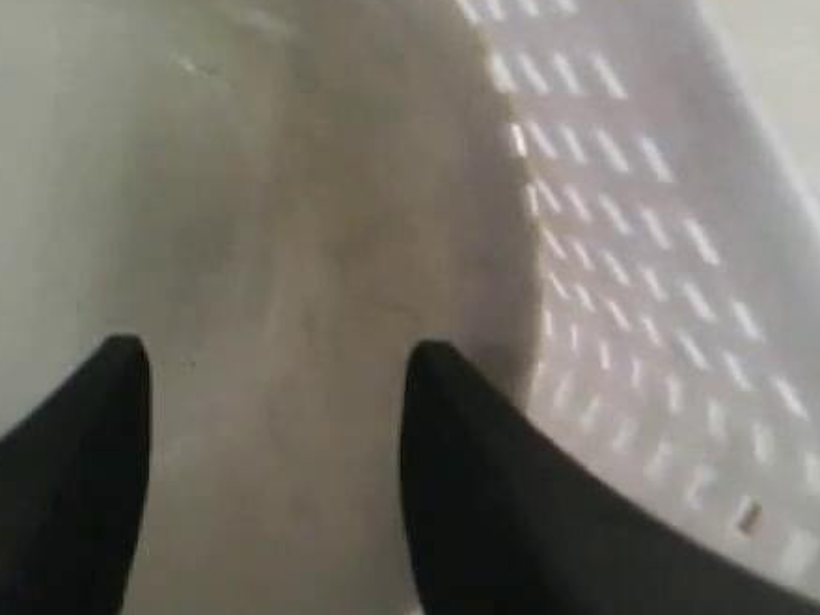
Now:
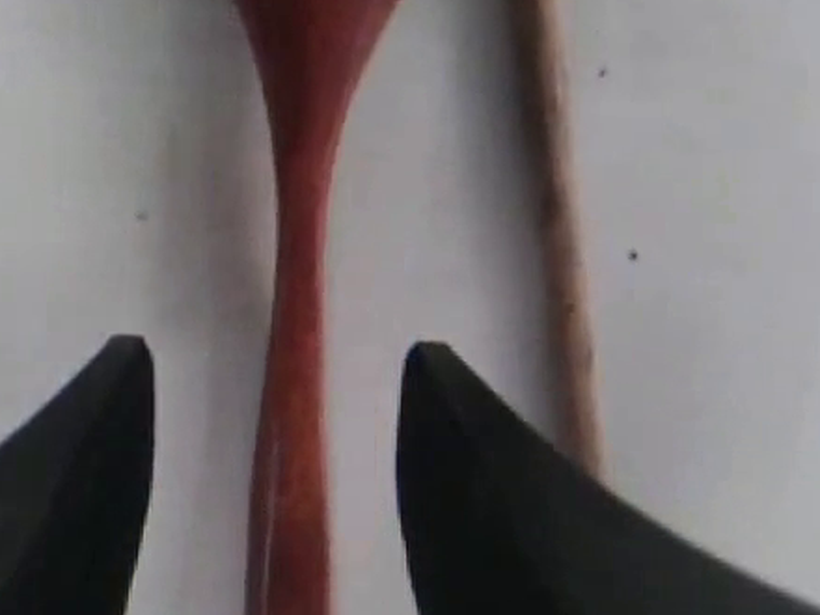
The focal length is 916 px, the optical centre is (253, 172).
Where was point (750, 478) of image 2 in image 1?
out of view
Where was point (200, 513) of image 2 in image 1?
out of view
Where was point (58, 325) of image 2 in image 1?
out of view
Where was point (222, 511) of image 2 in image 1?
out of view
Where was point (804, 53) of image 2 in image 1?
out of view
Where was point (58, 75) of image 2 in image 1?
out of view
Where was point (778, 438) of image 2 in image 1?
out of view
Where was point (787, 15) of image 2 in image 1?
out of view
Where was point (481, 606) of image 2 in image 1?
on the gripper
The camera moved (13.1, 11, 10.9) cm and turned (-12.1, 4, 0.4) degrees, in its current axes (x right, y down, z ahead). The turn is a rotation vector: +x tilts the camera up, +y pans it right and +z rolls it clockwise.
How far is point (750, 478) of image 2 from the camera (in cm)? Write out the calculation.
Match in image 1: out of view, so can't triangulate
Depth by eye ≈ 18.4 cm
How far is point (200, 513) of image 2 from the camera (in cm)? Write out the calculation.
Match in image 1: out of view, so can't triangulate
Depth by eye ≈ 15.5 cm
